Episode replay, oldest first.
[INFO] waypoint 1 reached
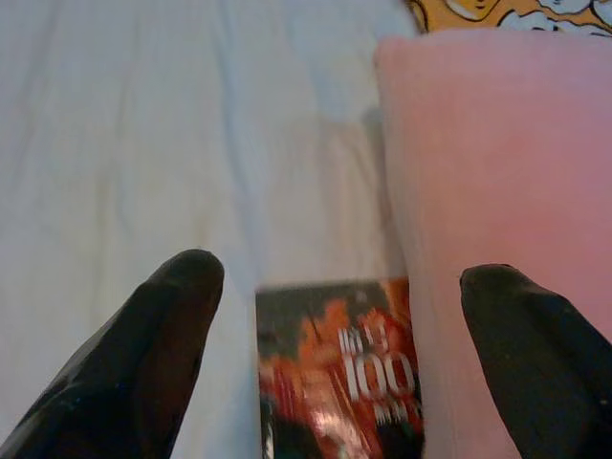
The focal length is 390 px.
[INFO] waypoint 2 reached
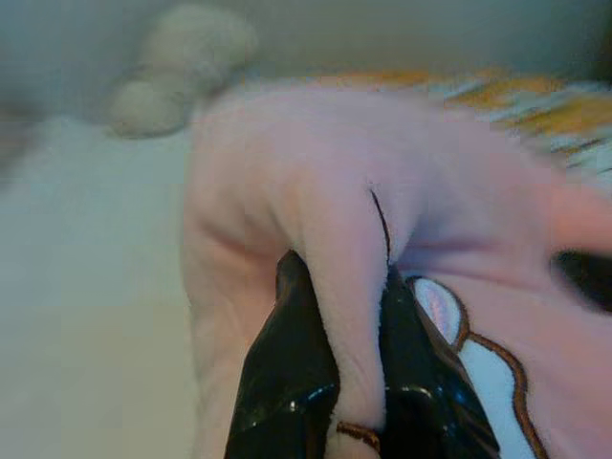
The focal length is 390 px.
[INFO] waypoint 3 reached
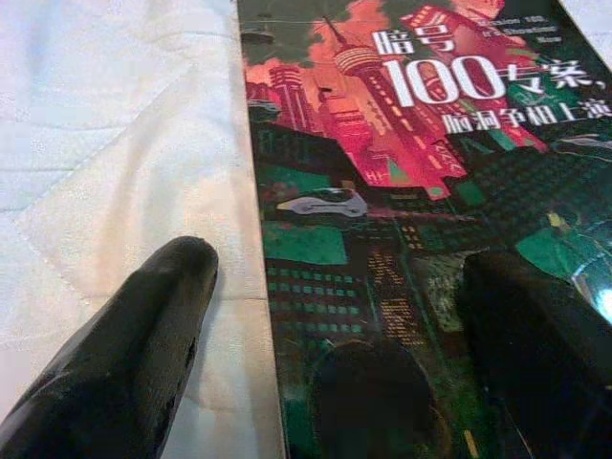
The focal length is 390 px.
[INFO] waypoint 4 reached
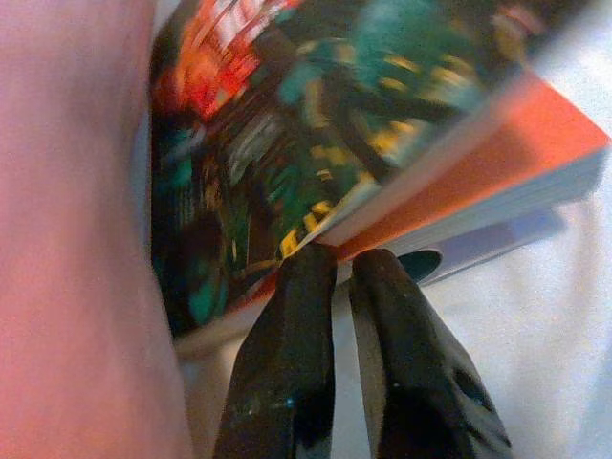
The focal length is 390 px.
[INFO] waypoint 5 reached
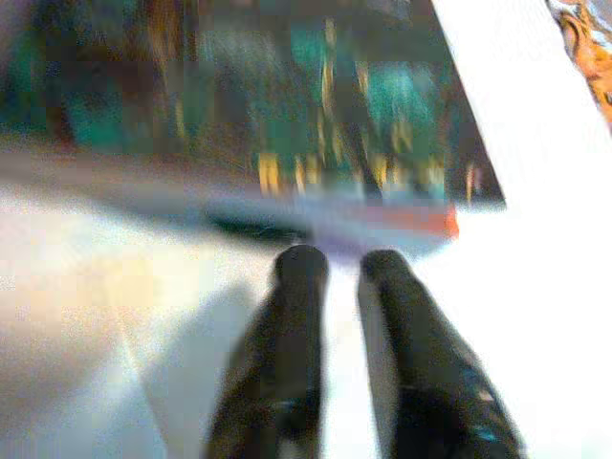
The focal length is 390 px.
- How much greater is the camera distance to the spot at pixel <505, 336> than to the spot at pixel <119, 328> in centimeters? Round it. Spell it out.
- eight centimetres
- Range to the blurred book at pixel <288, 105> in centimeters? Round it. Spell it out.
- twelve centimetres
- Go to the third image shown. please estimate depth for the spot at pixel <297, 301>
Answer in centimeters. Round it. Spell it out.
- ten centimetres
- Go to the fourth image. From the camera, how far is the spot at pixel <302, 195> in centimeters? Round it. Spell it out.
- ten centimetres
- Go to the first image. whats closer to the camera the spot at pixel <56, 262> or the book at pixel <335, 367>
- the book at pixel <335, 367>
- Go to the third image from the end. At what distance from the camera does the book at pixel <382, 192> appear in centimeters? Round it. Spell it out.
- eleven centimetres
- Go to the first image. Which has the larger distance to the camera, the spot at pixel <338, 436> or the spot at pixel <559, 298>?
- the spot at pixel <338, 436>
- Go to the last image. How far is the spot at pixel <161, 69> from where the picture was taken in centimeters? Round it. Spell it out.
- eleven centimetres
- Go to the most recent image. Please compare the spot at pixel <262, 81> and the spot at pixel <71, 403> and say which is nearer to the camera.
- the spot at pixel <71, 403>
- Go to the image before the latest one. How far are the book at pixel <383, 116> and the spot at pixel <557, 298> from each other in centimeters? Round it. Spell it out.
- eight centimetres
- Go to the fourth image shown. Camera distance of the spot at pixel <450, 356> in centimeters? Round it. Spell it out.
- seven centimetres
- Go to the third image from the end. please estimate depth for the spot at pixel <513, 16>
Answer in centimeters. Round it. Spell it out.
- sixteen centimetres
